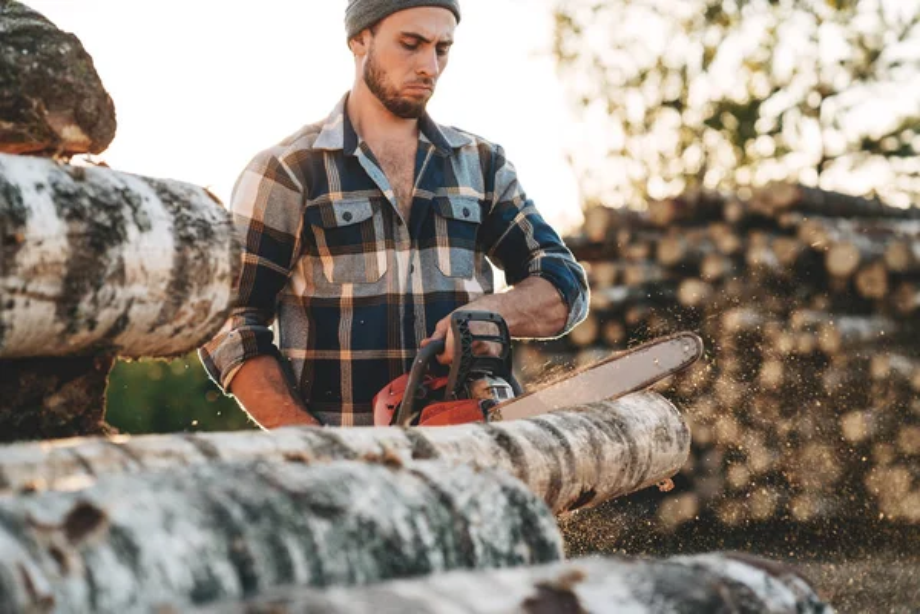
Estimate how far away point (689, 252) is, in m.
6.938
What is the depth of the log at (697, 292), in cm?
673.8
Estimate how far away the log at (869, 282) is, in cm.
668.0
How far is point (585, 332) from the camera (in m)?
6.707
